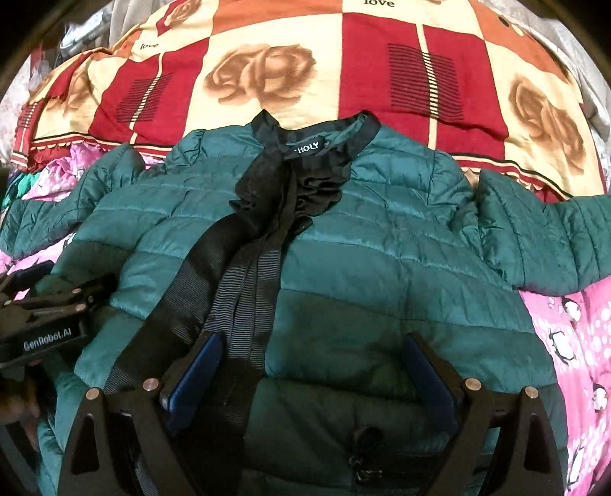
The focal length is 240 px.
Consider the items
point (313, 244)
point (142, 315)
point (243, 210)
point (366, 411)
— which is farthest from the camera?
point (243, 210)

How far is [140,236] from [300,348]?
0.492ft

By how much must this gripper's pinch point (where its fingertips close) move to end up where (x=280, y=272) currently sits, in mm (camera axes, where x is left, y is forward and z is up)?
(16, 0, 35)

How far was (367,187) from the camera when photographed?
26.1 cm

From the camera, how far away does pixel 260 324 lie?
0.349 ft

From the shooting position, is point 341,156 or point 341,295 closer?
point 341,295

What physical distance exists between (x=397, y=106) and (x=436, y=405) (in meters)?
0.357

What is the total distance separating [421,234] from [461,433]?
0.578ft

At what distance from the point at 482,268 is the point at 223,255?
0.201m

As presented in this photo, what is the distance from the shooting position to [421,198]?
0.839 ft

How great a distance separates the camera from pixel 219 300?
0.115m

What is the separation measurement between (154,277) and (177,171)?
22.0 cm

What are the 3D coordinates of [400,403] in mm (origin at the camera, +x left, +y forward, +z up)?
(-38, 81, -55)

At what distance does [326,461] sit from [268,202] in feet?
0.605

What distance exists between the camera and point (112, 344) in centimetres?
8.4

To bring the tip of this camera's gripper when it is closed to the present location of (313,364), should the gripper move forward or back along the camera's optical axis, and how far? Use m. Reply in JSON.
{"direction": "back", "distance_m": 0.035}

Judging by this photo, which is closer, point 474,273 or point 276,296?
point 276,296

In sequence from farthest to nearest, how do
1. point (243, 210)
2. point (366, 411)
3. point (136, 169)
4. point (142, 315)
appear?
point (136, 169) > point (243, 210) > point (142, 315) > point (366, 411)

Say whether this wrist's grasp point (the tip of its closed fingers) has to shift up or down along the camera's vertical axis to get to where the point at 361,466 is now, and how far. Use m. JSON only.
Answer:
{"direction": "down", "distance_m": 0.036}

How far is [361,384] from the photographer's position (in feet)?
0.288

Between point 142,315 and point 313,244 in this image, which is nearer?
point 142,315

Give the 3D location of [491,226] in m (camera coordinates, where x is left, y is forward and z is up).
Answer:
(-0.187, 0.183, 0.044)

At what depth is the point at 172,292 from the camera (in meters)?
0.108

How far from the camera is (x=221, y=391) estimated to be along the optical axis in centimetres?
8.2

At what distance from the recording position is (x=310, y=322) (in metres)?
0.109

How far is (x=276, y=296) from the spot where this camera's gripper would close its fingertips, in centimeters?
3.1

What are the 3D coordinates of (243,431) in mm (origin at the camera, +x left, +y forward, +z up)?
(24, 70, -60)
